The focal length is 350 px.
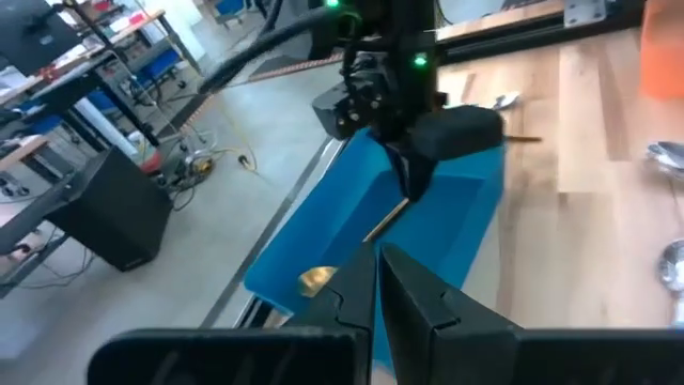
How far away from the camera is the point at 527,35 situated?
549 millimetres

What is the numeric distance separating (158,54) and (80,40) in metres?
1.099

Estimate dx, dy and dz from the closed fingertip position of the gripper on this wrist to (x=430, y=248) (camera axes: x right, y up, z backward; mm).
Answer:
(79, -36, -253)

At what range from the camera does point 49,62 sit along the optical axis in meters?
2.358

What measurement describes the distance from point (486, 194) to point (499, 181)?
0.088ft

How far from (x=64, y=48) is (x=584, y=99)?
10.654 feet

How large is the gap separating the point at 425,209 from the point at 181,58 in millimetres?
4492

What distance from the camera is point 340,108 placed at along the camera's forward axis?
265 mm

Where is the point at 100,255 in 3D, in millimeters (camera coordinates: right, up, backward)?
(-1466, -357, -2059)

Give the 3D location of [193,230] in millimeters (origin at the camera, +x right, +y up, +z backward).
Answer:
(-968, -223, -2211)

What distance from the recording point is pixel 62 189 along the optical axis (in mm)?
2025

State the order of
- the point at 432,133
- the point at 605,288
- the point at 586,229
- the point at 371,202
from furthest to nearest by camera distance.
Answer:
the point at 371,202 > the point at 586,229 > the point at 605,288 > the point at 432,133

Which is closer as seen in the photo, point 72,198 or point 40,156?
point 72,198

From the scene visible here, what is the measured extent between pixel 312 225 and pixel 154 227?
2218mm

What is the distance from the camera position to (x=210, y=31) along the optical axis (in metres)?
5.346

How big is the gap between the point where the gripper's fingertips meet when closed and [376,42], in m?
0.212

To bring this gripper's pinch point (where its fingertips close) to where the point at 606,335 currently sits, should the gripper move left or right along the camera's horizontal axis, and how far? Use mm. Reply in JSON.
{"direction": "right", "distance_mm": 17}

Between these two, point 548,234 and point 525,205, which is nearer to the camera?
point 548,234

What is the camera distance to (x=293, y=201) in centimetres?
200.6

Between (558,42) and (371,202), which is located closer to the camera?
(371,202)

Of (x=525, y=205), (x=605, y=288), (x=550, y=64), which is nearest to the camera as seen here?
(x=605, y=288)

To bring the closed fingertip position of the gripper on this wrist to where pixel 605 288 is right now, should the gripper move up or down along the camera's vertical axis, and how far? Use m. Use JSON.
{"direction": "down", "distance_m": 0.054}

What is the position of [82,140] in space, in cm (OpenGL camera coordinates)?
(-229.6, 48.1, -299.9)

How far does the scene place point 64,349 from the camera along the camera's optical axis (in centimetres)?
190.4

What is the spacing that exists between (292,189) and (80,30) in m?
2.258

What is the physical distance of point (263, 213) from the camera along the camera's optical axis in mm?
2039

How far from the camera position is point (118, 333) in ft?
5.964
